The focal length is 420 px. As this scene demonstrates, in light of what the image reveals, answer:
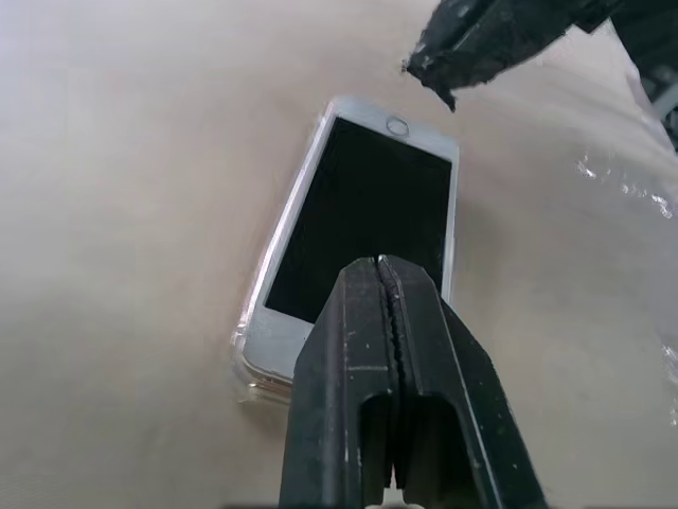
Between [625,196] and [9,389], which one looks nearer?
[9,389]

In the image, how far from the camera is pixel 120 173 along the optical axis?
13.6cm

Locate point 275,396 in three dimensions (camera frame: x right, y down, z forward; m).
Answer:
(-0.016, 0.036, 0.106)

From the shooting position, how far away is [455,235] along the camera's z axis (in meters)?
0.167

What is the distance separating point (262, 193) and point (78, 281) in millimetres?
64

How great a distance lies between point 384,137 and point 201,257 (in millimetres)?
83

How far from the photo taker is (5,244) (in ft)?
0.366

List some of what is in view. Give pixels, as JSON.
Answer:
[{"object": "clear plastic phone case", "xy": [247, 379]}]

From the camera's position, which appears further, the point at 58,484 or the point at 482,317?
the point at 482,317

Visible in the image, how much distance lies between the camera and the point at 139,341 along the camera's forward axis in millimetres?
106

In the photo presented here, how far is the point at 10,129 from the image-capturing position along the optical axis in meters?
0.135

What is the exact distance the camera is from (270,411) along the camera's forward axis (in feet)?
0.340

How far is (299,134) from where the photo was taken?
0.579 ft

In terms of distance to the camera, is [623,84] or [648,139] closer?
[648,139]

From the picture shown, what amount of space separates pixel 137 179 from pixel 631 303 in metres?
0.194

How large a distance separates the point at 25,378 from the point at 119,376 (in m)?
0.019

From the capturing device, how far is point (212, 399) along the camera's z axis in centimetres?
10.2

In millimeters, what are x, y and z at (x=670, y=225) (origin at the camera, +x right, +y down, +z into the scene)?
(174, -16, 217)
